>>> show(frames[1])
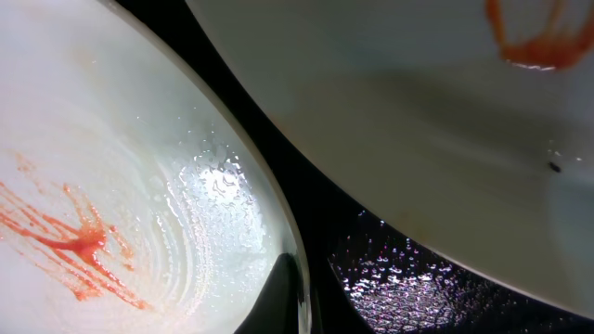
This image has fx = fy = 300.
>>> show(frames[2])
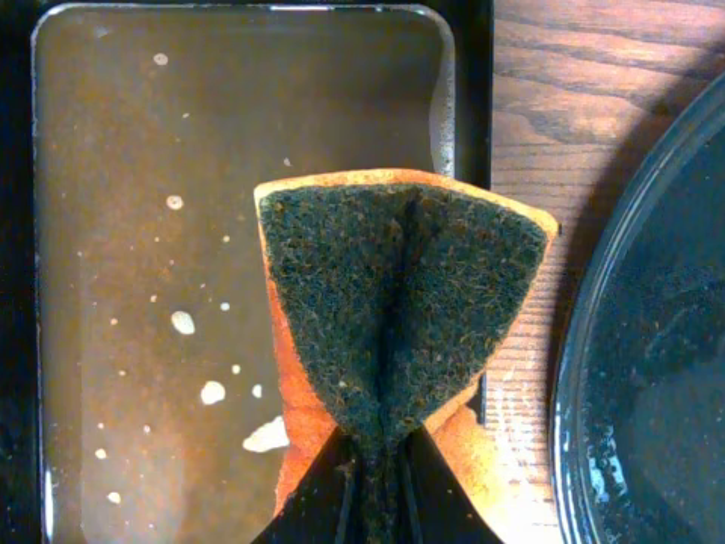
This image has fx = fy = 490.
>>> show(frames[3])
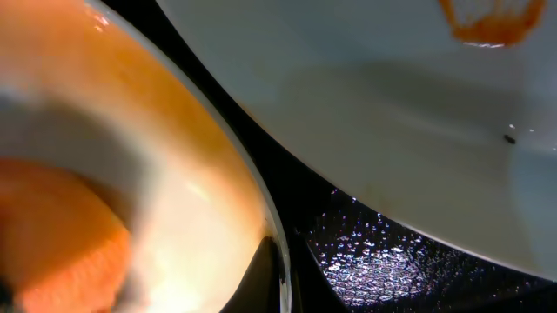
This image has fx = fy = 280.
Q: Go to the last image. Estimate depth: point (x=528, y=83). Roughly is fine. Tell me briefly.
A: Depth: 61 millimeters.
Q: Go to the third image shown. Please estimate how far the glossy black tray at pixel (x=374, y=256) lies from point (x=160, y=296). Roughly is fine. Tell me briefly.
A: Roughly 89 millimeters in a straight line.
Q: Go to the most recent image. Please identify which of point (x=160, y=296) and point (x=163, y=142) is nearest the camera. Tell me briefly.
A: Point (x=163, y=142), it seems.
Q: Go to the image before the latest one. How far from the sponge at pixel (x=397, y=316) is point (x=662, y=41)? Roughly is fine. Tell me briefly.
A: About 190 millimeters, straight-line.
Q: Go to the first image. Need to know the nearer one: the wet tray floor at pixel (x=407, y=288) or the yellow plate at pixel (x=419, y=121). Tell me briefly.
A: The yellow plate is nearer.
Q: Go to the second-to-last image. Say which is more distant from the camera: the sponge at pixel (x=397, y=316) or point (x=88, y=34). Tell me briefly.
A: Point (x=88, y=34) sits farther back.
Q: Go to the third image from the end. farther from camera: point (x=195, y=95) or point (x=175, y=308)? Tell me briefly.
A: Point (x=175, y=308) is further.
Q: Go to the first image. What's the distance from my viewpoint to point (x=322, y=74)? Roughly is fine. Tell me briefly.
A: Depth: 69 millimeters.
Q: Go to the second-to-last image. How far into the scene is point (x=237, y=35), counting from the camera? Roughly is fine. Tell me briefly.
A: Maybe 199 millimeters.
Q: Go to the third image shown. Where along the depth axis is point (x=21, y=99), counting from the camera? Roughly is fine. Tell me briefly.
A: Somewhere near 87 millimeters.
